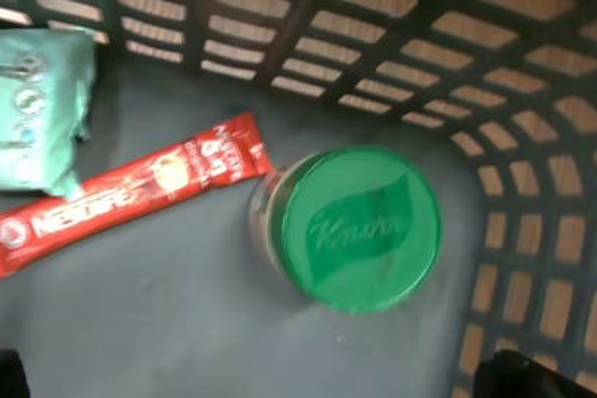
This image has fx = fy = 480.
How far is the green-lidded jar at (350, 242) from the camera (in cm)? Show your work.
Real size: about 6.1 cm
Endpoints: (332, 152), (364, 311)
Size in the image = sqrt((364 - 332)^2 + (311 - 152)^2) = 162 px
Depth = focal length * real size / size in the image = 480 * 6.1 / 162 = 18.1 cm
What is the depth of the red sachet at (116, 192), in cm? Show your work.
Real size: about 2.7 cm
Endpoints: (108, 171), (127, 220)
Size in the image = sqrt((127 - 108)^2 + (220 - 171)^2) = 53 px
Depth = focal length * real size / size in the image = 480 * 2.7 / 53 = 24.5 cm
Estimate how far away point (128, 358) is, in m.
0.253
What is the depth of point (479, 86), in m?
0.190
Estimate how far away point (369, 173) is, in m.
0.182
